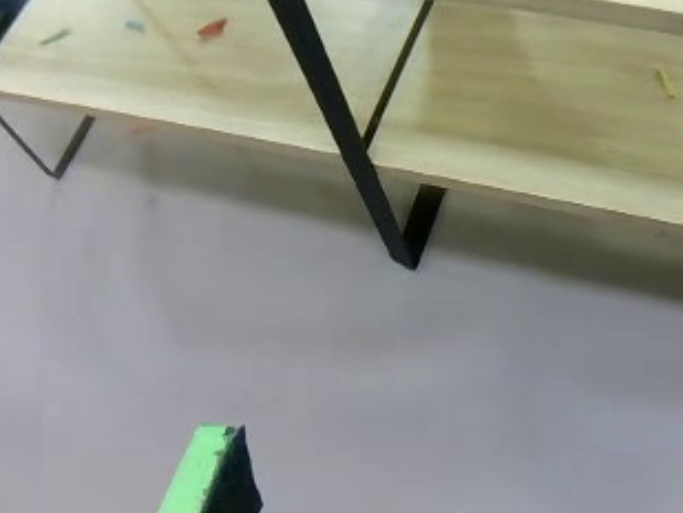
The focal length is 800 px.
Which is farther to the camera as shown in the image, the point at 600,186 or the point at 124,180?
the point at 124,180

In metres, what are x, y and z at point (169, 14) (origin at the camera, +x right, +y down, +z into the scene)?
(-0.152, -0.204, 0.657)

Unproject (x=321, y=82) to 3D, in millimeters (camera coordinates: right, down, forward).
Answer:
(-13, -100, 457)

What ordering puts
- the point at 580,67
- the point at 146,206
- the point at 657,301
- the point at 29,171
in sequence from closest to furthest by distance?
the point at 580,67
the point at 657,301
the point at 146,206
the point at 29,171

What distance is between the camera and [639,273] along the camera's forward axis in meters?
0.609

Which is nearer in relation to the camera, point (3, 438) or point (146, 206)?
point (3, 438)

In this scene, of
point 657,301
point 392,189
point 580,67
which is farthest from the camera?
point 392,189

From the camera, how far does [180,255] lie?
0.739 meters

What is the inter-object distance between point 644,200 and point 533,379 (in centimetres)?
19.2

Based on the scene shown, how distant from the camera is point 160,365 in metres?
0.695

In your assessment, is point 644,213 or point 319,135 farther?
point 319,135

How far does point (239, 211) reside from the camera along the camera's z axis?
74.3cm

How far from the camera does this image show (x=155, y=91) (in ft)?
2.023

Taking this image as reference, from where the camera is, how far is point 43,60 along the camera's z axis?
0.677 meters

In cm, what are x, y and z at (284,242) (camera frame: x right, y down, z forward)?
(-5.2, -1.3, 71.4)

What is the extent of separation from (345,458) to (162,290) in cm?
23.8

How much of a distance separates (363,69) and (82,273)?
36.5 cm

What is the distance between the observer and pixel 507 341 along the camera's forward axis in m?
0.618

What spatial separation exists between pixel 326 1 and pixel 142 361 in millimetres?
350

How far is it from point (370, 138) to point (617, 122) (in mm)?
167

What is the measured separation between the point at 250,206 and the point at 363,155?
0.799 feet

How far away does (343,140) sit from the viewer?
50.5 cm

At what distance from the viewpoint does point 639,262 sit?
61.2 cm
